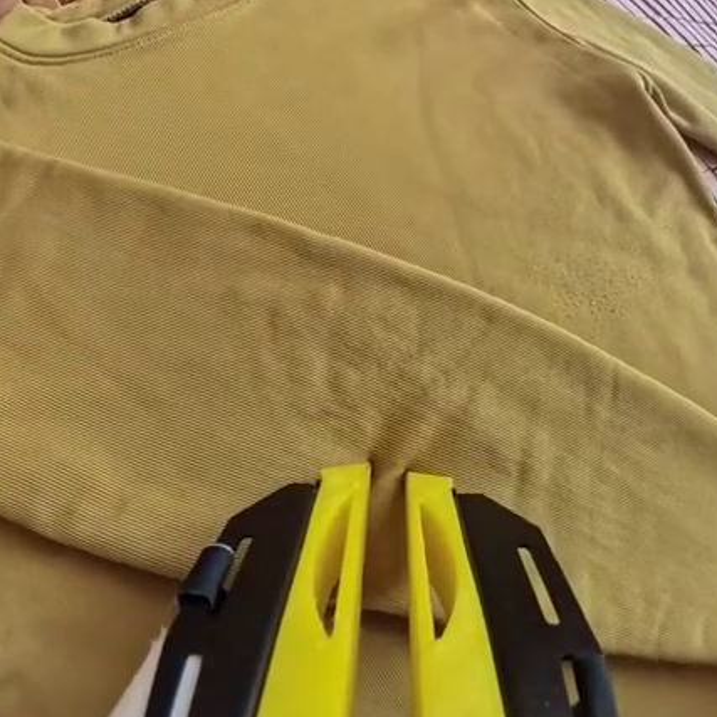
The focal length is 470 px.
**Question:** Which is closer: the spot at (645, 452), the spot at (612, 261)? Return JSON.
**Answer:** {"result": "spot at (645, 452)"}

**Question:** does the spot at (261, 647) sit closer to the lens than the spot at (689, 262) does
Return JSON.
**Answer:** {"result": true}

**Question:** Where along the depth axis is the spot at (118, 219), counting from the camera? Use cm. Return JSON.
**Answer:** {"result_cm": 18.2}

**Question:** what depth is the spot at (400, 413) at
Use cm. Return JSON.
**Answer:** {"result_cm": 16.6}

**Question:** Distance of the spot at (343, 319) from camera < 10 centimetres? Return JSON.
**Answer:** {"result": false}

